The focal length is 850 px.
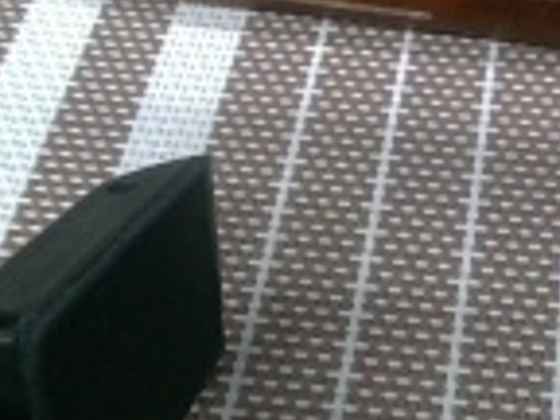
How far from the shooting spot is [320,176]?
4.56 inches

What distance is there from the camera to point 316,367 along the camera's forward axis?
4.09 inches

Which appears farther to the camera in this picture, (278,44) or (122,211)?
(278,44)

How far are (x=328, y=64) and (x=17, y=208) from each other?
0.05m

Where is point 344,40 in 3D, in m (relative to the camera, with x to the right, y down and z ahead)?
(0.010, -0.025, 0.125)

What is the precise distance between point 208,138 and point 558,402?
0.194 feet

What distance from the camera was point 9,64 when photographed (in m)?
0.13

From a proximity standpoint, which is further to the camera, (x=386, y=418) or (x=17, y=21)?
(x=17, y=21)

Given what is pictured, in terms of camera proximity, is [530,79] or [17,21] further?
[17,21]

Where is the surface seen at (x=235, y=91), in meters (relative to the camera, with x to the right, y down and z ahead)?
(-0.006, -0.017, 0.125)

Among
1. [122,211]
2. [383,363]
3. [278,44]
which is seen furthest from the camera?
[278,44]

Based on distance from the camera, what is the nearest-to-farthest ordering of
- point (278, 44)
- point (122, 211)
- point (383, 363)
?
point (122, 211), point (383, 363), point (278, 44)

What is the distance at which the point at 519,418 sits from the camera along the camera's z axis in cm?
9.6

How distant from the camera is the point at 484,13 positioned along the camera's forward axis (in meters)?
0.12

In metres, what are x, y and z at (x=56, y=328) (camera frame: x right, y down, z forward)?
(-0.015, 0.008, 0.066)

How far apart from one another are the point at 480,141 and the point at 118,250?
0.06 metres

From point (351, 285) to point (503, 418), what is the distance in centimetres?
2.5

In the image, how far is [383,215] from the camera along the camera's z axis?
111 millimetres

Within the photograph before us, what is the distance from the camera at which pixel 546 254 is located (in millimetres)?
104

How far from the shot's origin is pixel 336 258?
11.0cm

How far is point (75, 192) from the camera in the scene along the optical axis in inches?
4.80

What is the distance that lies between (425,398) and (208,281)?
1.17 inches

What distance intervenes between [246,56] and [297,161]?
0.79 inches
